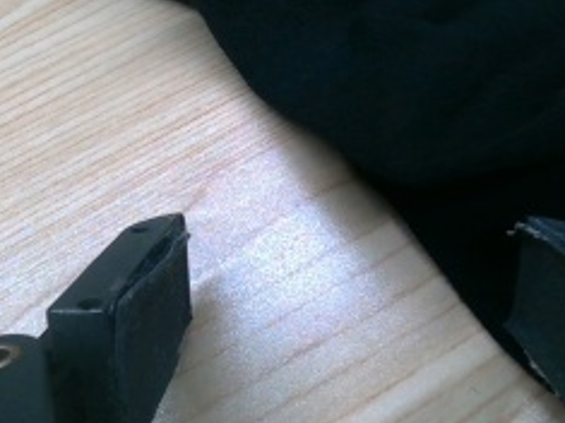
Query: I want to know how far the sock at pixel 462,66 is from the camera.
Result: approx. 112 millimetres
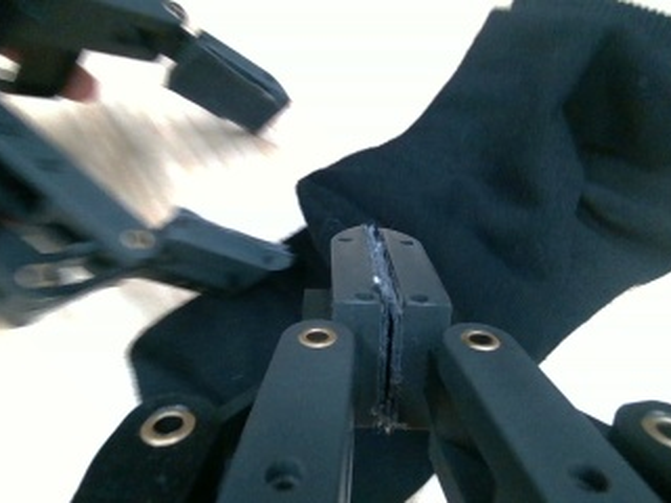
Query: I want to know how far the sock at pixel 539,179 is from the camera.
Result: approx. 146 millimetres
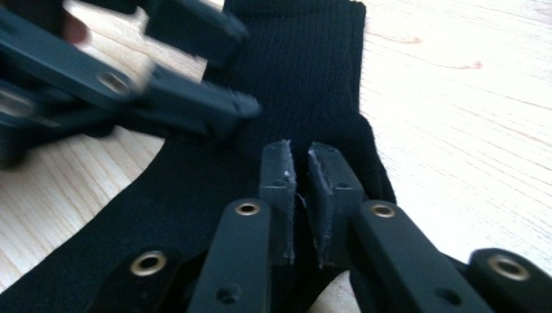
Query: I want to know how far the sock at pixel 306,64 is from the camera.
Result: approx. 138 millimetres
